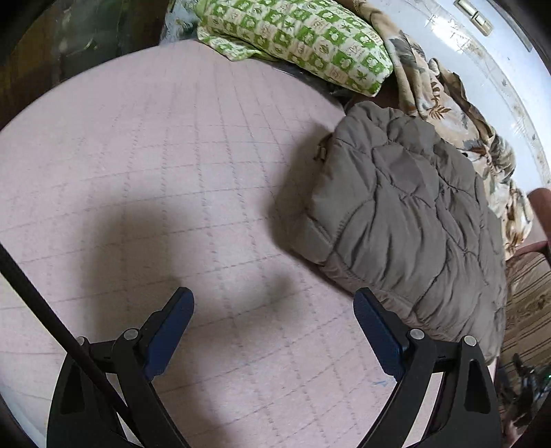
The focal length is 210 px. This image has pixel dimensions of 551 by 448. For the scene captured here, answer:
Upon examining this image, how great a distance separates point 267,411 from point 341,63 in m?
0.534

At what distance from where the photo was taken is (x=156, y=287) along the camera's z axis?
0.123 meters

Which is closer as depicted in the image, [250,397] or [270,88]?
[250,397]

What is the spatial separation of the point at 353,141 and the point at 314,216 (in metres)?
0.103

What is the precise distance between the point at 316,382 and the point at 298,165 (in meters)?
0.234

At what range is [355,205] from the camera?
0.466 ft

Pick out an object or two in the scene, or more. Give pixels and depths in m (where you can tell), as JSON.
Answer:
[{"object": "grey-brown quilted jacket", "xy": [406, 220], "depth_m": 0.144}, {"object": "pink quilted bed cover", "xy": [165, 165], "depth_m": 0.175}, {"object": "green-and-white patterned pillow", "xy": [303, 38]}]

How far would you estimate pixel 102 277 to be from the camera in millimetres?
107

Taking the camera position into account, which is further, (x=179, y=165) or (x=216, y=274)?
(x=179, y=165)

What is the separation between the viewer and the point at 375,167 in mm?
168

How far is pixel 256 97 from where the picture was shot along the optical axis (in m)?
0.313

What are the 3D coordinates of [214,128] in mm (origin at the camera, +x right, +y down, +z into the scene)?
(-72, -122, 228)

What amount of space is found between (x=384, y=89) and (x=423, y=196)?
0.410 meters

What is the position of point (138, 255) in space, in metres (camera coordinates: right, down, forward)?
(-0.096, 0.018, 0.128)

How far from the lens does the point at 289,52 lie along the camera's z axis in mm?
350

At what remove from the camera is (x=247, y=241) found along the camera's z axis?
0.172m

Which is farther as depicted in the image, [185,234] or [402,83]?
[402,83]

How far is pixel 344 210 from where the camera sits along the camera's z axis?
14.0cm
